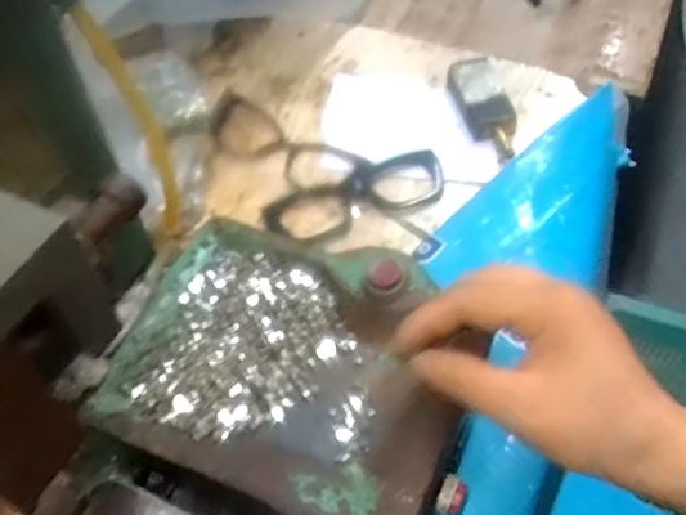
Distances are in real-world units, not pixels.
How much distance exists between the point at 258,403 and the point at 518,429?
0.158 metres

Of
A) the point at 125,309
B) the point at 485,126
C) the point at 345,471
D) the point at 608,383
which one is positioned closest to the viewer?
the point at 608,383

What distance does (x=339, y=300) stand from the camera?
1.484 feet

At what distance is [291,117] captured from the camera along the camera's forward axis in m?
0.700

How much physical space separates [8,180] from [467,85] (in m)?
0.509

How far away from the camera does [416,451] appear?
1.271 feet

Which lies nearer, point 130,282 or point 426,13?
point 130,282

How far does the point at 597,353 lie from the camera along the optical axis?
1.027 feet

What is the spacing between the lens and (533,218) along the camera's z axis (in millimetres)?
549

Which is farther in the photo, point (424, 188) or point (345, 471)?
point (424, 188)

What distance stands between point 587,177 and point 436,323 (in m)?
0.336

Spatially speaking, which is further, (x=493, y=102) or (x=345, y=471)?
(x=493, y=102)

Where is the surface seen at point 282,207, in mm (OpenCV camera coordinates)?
(-51, -42, 631)

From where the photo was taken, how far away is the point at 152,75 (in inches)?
26.84

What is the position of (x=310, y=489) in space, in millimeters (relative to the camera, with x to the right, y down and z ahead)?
(-16, 117, 372)

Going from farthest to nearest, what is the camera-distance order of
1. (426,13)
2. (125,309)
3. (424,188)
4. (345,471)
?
(426,13) > (424,188) > (125,309) > (345,471)

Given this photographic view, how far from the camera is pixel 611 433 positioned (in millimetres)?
305

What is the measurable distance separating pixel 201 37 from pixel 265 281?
41.1 centimetres

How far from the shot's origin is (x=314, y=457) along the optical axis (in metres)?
0.392

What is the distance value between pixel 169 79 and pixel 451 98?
27.0 centimetres

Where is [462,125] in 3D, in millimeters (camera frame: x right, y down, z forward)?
(117, -129, 711)

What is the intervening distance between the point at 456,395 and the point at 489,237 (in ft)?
0.766

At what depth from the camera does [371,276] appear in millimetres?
447
